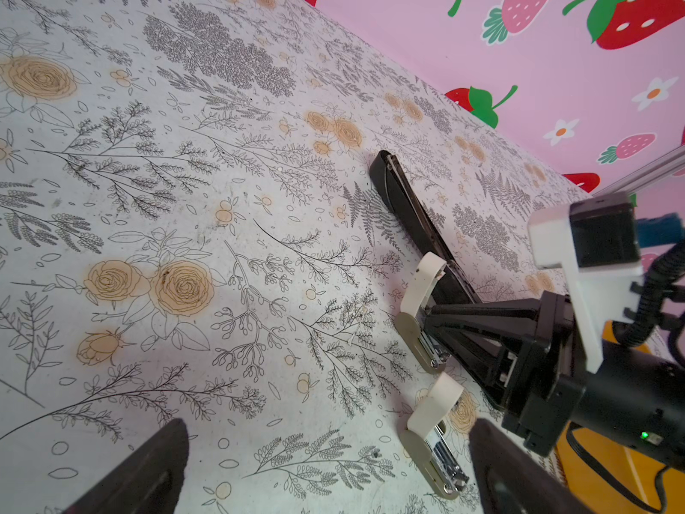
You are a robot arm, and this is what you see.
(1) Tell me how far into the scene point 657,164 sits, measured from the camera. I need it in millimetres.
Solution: 724 mm.
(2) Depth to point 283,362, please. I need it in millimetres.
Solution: 209 mm.
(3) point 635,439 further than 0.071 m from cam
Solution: Yep.
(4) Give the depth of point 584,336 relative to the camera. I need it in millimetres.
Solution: 177 mm.
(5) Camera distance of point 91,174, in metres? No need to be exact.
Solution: 0.20 m.
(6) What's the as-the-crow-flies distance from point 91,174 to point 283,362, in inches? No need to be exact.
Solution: 7 in.
